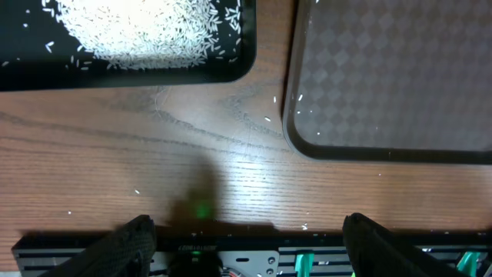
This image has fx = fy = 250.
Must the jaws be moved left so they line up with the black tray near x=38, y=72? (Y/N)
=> Y
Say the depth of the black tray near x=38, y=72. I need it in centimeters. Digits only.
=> 22.1
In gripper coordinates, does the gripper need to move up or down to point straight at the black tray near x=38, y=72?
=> up
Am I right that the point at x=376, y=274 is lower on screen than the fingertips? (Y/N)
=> Y
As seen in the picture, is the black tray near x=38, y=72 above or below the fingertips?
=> above
